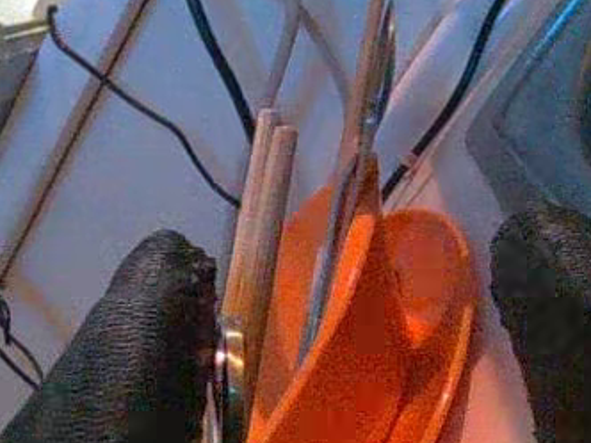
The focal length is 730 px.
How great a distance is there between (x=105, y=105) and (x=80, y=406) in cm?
41.6

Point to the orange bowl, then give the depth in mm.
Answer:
(344,338), 232 mm

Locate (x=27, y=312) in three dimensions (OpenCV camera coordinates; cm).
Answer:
(-20.0, 6.8, 53.3)

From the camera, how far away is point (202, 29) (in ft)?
1.183

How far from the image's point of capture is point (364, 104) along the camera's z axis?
0.300 m

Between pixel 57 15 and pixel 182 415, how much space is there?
1.305ft

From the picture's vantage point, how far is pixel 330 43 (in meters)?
0.429

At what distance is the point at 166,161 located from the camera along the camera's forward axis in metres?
0.467

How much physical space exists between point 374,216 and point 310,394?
0.064 metres

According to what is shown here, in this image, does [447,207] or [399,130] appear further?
[399,130]

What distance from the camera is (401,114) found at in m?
0.440

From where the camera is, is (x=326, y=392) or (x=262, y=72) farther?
(x=262, y=72)

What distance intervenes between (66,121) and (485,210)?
0.886 ft

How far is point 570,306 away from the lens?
0.080 metres

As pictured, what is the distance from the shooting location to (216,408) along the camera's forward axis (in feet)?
0.332

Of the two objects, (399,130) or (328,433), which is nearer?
(328,433)

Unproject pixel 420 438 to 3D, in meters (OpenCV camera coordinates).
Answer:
(0.040, 0.069, 0.228)

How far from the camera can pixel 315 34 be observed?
1.394 ft
